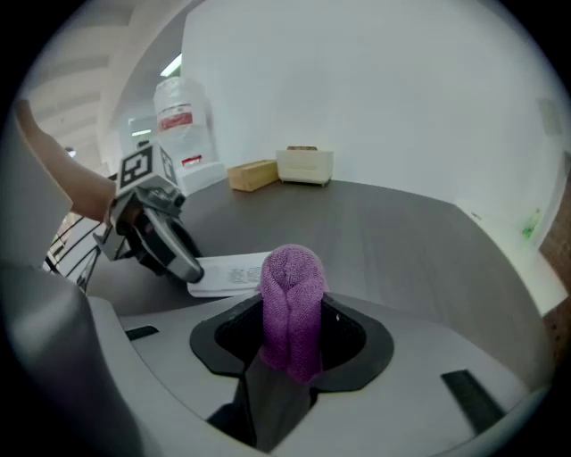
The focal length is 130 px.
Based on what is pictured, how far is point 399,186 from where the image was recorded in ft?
1.602

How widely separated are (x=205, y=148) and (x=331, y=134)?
0.633 meters

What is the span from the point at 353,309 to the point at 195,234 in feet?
1.065

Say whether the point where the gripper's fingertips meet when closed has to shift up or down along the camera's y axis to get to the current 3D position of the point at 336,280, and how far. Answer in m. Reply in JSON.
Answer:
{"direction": "down", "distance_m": 0.021}

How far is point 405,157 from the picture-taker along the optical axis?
0.418m

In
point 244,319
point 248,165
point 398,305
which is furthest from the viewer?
point 248,165

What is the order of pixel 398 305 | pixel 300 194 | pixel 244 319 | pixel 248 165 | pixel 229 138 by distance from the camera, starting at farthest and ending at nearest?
pixel 229 138, pixel 248 165, pixel 300 194, pixel 398 305, pixel 244 319

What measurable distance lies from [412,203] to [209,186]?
881mm

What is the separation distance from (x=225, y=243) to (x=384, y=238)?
0.316m

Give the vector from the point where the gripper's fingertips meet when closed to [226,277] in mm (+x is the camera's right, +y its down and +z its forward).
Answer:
(-68, 7, 39)

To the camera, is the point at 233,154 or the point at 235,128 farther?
the point at 233,154

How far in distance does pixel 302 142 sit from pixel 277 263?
603mm

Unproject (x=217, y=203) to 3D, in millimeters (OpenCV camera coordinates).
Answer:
(-237, -73, 407)

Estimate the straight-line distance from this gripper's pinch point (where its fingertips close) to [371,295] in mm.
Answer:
124

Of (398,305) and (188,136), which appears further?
(188,136)

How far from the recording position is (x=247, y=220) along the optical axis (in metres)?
0.314

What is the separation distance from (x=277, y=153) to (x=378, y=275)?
49.9 cm

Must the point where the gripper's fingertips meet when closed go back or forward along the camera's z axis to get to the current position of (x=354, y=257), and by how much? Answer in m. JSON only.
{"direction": "forward", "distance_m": 0.097}

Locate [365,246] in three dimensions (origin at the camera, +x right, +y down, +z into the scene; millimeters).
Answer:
(136, 37, 222)

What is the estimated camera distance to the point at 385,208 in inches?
13.60

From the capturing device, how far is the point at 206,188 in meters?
0.566

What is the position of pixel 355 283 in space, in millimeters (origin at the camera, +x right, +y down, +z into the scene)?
(89, 78, 164)

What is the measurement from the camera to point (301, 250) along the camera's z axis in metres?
0.099

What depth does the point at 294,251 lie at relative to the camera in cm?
9.9

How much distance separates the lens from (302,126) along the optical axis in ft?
1.650

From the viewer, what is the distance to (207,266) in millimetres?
145
